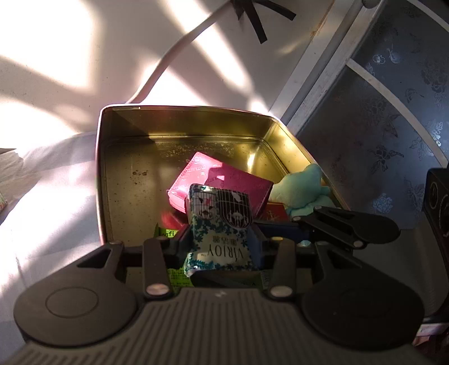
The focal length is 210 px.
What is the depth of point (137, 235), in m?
0.205
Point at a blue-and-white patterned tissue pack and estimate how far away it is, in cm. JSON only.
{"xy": [220, 218], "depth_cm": 14.9}
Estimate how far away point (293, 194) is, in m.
0.270
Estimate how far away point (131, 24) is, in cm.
19.5
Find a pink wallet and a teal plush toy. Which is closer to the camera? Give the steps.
Pink wallet: pixel (204, 170), depth ≈ 23.5 cm
Teal plush toy: pixel (298, 189), depth ≈ 26.6 cm
Comparison: 23.5 < 26.6
Closer to the camera: pink wallet
